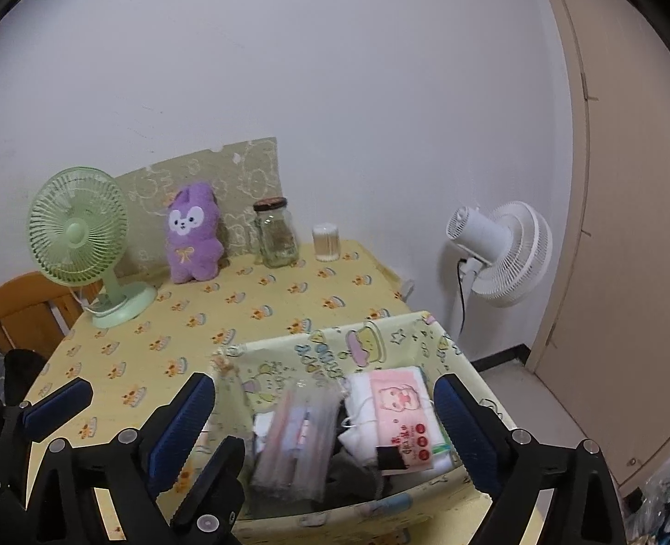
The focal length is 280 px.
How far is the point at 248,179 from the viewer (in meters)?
0.620

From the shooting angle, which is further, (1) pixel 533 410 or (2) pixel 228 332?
(1) pixel 533 410

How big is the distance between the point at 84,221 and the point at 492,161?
99.4 cm

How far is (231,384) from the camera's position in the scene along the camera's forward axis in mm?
210

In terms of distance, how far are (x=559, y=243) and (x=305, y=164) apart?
3.359 feet

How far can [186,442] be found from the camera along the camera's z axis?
0.074 metres

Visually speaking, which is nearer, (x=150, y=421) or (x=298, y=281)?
(x=150, y=421)

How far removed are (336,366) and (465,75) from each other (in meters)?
0.818

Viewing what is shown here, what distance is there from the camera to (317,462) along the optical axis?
15.6 centimetres

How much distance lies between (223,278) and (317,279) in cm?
21.0

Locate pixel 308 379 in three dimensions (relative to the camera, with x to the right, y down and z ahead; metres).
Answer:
(-0.023, 0.094, 0.238)

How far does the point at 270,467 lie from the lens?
149 mm

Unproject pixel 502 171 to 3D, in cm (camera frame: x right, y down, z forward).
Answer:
(51.9, -32.4, 73.5)

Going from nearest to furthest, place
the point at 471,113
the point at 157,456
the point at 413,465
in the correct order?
the point at 157,456
the point at 413,465
the point at 471,113

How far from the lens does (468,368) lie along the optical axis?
18.0 cm

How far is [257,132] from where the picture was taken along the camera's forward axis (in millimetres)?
579

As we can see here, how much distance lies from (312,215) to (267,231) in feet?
0.523

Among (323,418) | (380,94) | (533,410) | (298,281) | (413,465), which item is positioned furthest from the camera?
(533,410)

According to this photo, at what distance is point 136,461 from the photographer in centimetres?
5.1

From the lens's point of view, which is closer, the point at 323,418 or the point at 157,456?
the point at 157,456

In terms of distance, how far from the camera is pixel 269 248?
0.575 meters

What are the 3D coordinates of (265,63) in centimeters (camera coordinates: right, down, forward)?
(-15.0, -48.5, 51.0)

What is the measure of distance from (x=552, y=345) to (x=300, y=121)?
50.44 inches
